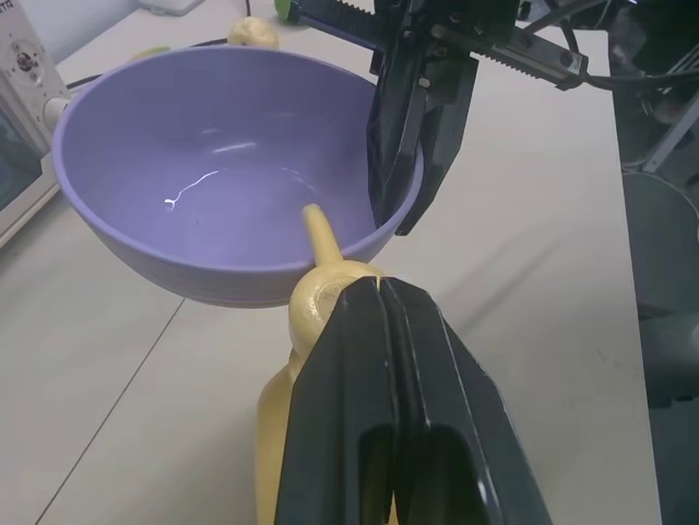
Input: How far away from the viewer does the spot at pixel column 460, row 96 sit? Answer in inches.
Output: 7 in
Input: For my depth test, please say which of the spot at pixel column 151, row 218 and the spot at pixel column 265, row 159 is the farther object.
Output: the spot at pixel column 265, row 159
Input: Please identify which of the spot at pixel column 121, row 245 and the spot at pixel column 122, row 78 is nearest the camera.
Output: the spot at pixel column 121, row 245
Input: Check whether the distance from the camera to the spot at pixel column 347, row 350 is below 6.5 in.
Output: yes
